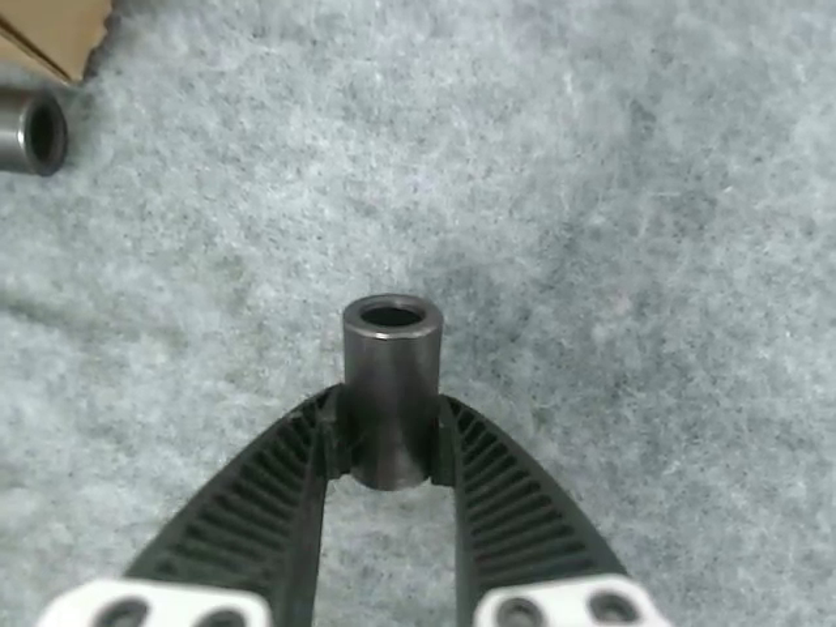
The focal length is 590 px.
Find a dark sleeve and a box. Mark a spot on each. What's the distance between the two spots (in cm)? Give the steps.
Dark sleeve: at (391, 359), depth ≈ 11.1 cm
Box: at (52, 25), depth ≈ 11.8 cm
Gap in the image plane ≈ 9.6 cm
Depth gap = 11.8 − 11.1 = 0.7 cm
Total distance = √(gap in the image plane² + depth gap²) = √(9.6² + 0.7²) = 9.6 cm
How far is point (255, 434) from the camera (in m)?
0.140
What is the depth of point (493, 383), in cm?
14.6
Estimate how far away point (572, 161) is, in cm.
15.1
